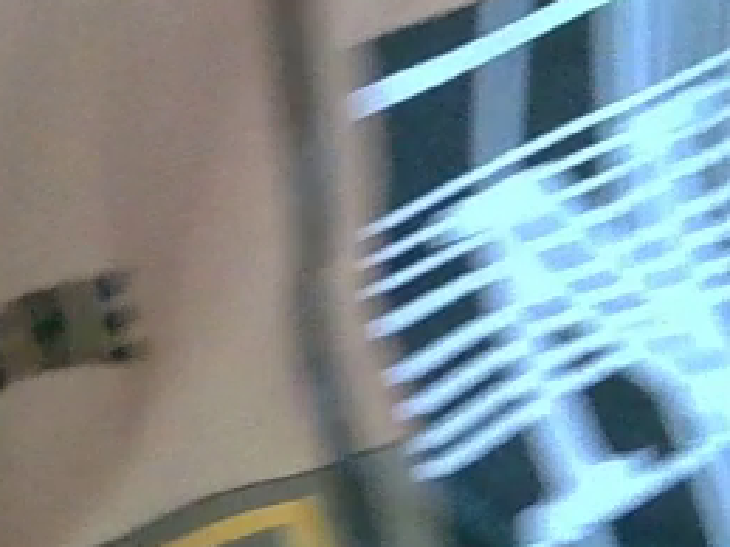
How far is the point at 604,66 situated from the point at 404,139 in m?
0.03

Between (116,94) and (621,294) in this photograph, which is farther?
(621,294)

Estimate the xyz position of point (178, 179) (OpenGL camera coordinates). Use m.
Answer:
(-0.018, 0.009, -0.108)

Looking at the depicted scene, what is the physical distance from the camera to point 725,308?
0.15 meters

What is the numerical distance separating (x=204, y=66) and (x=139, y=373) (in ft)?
0.10

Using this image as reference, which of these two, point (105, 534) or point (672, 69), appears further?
point (672, 69)

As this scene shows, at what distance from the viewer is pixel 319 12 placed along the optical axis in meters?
0.11

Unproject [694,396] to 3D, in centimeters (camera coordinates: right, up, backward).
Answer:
(4.1, -1.6, -15.0)

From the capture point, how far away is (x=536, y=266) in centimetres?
13.2

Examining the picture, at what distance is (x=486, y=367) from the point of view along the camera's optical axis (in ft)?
0.43

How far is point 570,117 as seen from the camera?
0.13m

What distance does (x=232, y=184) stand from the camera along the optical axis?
0.11 m

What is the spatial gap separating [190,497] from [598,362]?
2.11 inches

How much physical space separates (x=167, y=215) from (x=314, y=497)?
0.121 feet

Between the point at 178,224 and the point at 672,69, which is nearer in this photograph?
the point at 178,224

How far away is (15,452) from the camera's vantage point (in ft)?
0.34

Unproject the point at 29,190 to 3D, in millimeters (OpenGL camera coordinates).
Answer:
(-31, 8, -101)

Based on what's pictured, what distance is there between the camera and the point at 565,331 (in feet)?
0.45

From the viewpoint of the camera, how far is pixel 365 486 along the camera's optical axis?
0.417 ft
